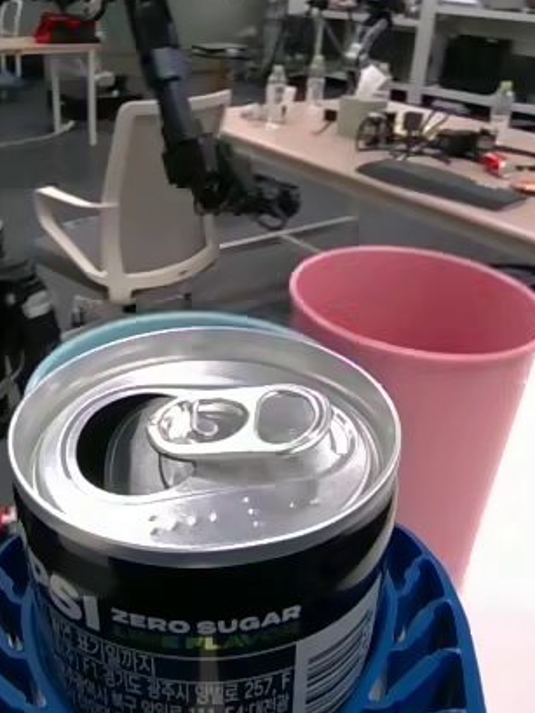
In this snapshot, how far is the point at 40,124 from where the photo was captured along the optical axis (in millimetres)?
5319

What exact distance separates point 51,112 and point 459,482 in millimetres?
5895

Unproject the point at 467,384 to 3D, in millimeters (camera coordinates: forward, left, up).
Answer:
(390, -110, -15)

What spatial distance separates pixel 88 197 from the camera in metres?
3.851

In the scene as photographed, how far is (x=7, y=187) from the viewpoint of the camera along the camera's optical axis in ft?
12.879

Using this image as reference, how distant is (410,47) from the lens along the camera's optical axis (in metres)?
7.208

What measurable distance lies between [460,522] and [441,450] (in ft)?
0.242

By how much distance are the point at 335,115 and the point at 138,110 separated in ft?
3.458

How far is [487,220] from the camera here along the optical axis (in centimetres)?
163.5

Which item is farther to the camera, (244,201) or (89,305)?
(89,305)

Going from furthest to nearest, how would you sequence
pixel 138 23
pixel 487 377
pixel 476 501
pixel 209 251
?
pixel 209 251, pixel 138 23, pixel 476 501, pixel 487 377

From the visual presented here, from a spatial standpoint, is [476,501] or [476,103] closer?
[476,501]

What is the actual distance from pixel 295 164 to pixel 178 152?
4.941 feet

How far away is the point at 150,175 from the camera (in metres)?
1.837

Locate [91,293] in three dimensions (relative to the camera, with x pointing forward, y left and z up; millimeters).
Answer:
(2746, 722, 259)

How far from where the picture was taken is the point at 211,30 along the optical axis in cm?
744.9

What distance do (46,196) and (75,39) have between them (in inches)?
121.07

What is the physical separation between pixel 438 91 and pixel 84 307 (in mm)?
5940

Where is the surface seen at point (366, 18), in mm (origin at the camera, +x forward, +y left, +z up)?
(5658, -845, 2873)

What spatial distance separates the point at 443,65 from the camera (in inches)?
279.18

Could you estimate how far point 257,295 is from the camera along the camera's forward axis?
2965 mm

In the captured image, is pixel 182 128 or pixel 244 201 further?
pixel 244 201

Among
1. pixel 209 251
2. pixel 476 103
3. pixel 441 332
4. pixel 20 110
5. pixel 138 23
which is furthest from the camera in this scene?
pixel 476 103
